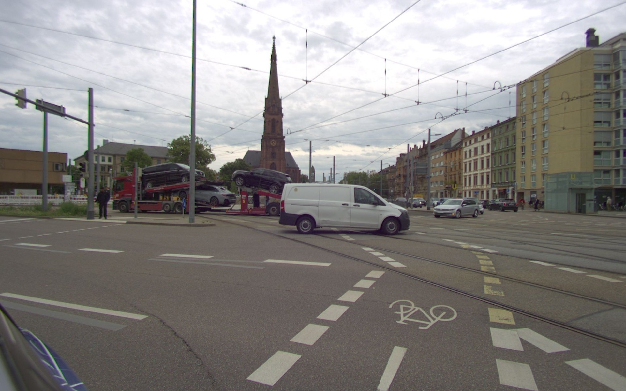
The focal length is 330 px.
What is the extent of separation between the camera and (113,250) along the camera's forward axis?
906 cm

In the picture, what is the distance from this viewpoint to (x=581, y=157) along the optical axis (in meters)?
46.3

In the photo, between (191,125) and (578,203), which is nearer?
(191,125)

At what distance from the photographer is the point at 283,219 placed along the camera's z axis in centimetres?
1226

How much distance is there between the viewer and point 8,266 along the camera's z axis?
694cm

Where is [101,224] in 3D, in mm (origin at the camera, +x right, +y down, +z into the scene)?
(-10095, 1454, 15875)

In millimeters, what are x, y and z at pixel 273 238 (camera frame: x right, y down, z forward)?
(-1163, 1425, 10838)

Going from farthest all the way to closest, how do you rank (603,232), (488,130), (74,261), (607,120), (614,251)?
(488,130)
(607,120)
(603,232)
(614,251)
(74,261)

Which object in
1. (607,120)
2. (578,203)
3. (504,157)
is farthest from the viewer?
(504,157)

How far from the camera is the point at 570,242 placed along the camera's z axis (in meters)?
10.4

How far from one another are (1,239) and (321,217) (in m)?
11.2

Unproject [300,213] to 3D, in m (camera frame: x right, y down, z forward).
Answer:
(-0.27, 0.67, 11.90)

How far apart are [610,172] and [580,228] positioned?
140ft

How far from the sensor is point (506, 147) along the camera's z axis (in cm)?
6500

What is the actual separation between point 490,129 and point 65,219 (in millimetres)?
76623

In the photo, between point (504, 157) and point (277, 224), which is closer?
point (277, 224)

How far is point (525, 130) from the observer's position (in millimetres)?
58894

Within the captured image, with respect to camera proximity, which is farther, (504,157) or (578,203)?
(504,157)

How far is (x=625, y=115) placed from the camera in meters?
45.0

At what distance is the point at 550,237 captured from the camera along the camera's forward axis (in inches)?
458

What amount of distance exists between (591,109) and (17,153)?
82591 millimetres

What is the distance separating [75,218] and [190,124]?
10905mm

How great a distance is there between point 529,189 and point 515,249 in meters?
59.6
